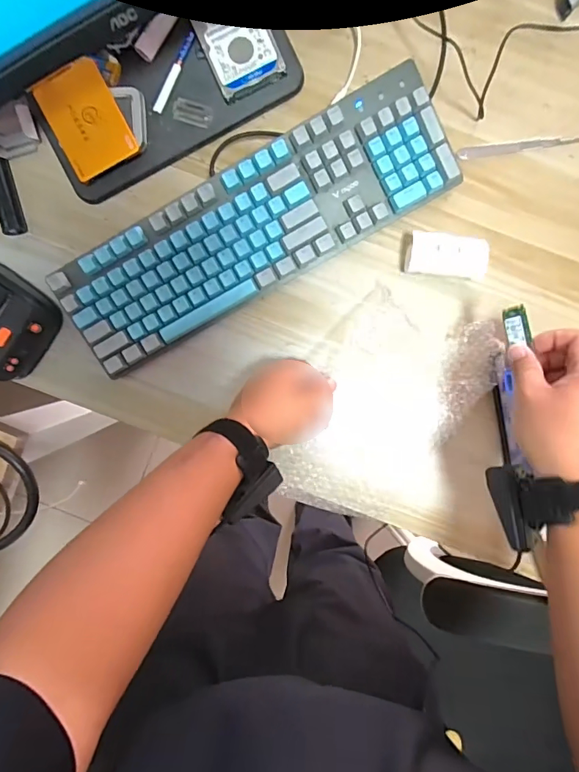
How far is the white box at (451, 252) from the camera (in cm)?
49.2
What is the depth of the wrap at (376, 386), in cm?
51.5
